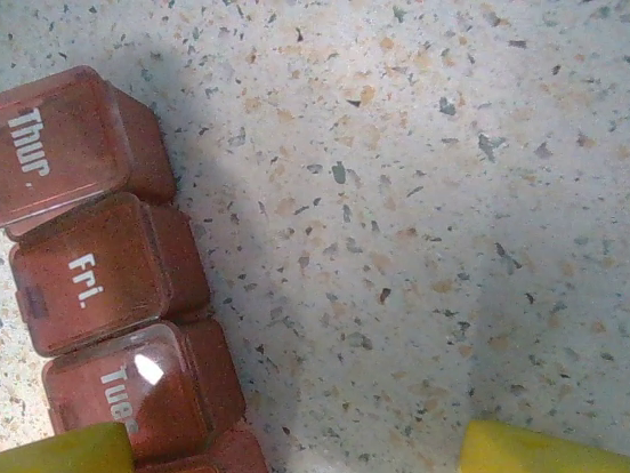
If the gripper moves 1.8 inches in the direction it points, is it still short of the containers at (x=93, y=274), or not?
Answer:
No.
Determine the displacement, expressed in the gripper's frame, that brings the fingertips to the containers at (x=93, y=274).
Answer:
It's 4.4 centimeters left, 3.0 centimeters up and 1.9 centimeters forward in the gripper's frame.
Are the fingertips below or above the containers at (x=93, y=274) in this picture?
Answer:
In the picture, the fingertips are below the containers at (x=93, y=274).
